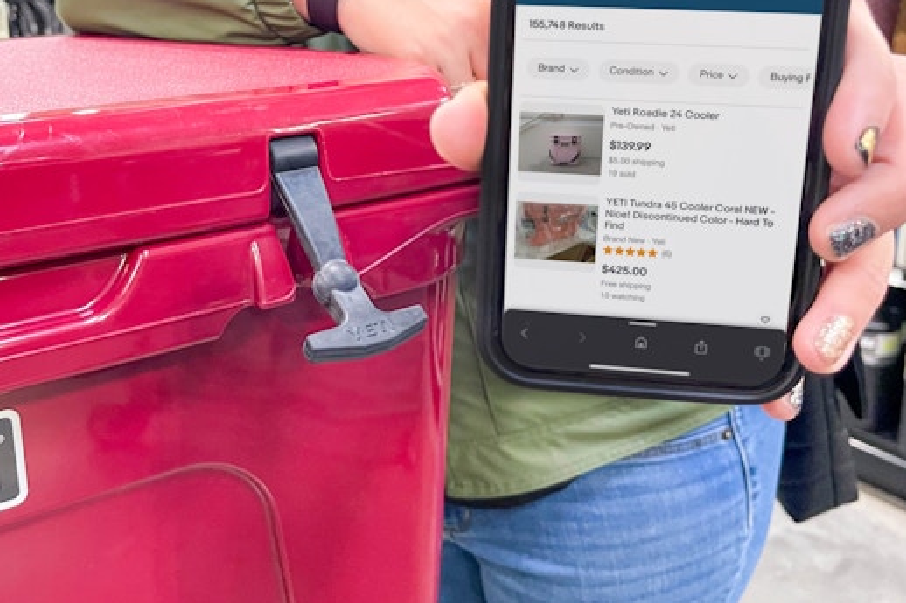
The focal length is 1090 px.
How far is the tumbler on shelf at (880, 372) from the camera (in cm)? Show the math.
Endpoints: (891, 292), (875, 434)
Physical size ≈ 33.5 cm
Apparent size = sqrt((891 - 875)^2 + (434 - 292)^2) = 143 px
Depth = focal length * physical size / apparent size = 1090 * 33.5 / 143 = 255.3 cm
